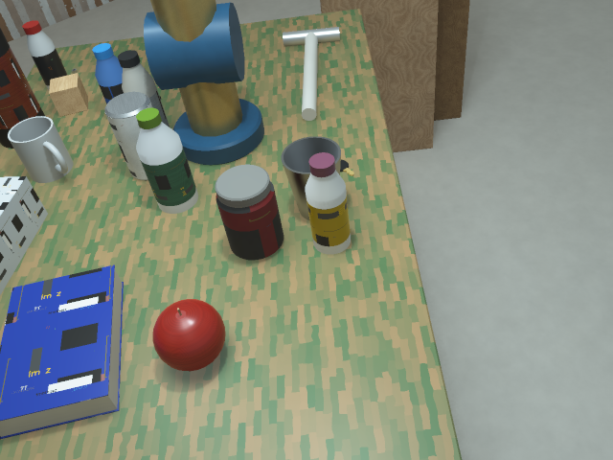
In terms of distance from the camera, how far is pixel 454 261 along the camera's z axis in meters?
1.94

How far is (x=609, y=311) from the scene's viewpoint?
5.679 feet

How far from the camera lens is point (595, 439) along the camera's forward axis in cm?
147.6

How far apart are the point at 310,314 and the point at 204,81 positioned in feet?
1.25

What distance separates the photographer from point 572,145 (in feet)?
7.46

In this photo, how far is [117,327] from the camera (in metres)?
0.71

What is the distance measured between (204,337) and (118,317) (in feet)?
0.51

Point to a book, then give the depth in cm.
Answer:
(61, 352), 66.3 cm

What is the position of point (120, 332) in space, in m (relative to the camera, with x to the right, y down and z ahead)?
(-0.224, 0.123, 0.715)

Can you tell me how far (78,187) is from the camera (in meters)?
0.93

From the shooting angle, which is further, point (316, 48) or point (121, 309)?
point (316, 48)

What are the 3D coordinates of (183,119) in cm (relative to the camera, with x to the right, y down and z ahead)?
(-20.0, -18.0, 96.7)

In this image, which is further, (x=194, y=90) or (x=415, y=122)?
(x=415, y=122)

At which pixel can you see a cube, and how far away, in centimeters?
(68, 94), 106.1 centimeters

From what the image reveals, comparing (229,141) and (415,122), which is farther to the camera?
(415,122)

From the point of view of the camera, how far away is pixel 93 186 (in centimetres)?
92.7

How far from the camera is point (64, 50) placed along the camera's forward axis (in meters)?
1.28

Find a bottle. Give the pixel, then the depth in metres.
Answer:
[165,163], 0.796 metres

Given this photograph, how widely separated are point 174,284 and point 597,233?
1634 mm

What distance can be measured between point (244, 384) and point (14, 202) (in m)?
0.43
